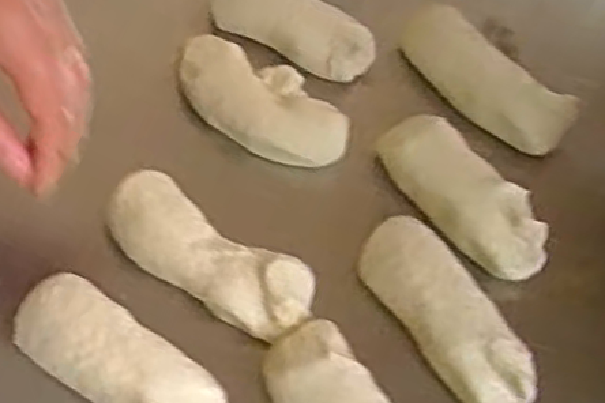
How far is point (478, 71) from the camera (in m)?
0.49
